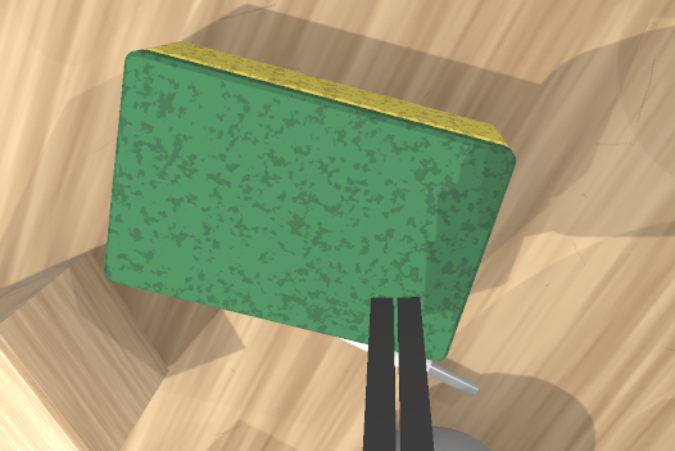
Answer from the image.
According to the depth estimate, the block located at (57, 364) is 14.4 centimeters from the camera.
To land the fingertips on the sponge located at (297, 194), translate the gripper 2.2 centimeters to the left, 2.3 centimeters up and 1.8 centimeters forward.
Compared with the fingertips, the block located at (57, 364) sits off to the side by 8.3 centimeters to the left.
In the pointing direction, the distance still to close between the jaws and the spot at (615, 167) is 4.7 centimeters.
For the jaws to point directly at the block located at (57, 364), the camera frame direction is down.
